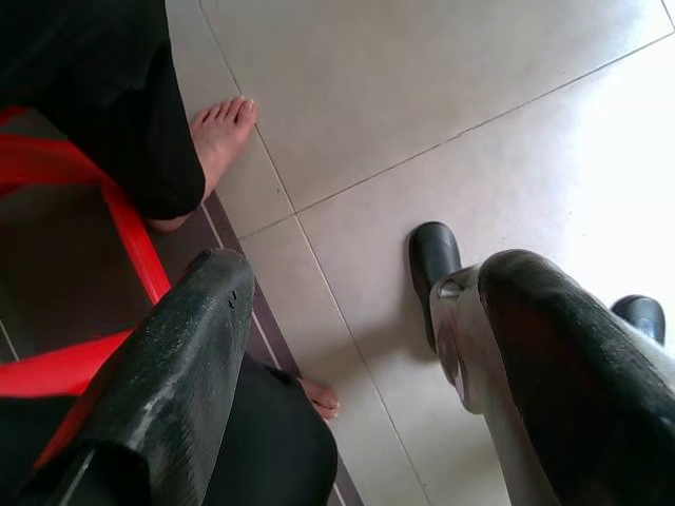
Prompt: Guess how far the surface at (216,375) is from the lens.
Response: Close to 7cm.

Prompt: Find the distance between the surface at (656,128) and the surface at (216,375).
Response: 74cm or so.

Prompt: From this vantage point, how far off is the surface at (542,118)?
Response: The surface at (542,118) sits about 62cm away.

